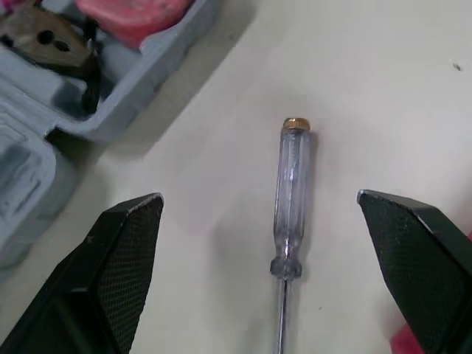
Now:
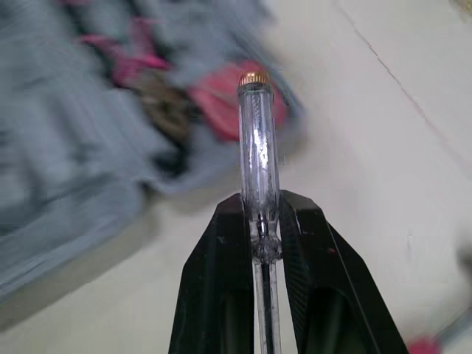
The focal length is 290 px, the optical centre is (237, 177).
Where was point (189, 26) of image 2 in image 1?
out of view
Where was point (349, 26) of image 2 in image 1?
out of view
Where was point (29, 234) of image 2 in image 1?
out of view
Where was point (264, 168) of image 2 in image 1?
moved
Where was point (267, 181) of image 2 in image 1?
moved
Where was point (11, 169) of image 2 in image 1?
out of view
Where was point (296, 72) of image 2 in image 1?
out of view
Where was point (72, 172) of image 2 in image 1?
out of view
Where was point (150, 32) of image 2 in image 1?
out of view
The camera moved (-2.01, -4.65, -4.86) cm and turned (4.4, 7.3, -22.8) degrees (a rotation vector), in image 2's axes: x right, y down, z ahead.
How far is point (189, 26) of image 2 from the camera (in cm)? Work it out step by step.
Same point in image 1: out of view, so can't triangulate
Depth by eye: about 22.2 cm
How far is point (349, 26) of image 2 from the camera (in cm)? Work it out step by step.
Same point in image 1: out of view, so can't triangulate
Depth by eye: about 26.7 cm
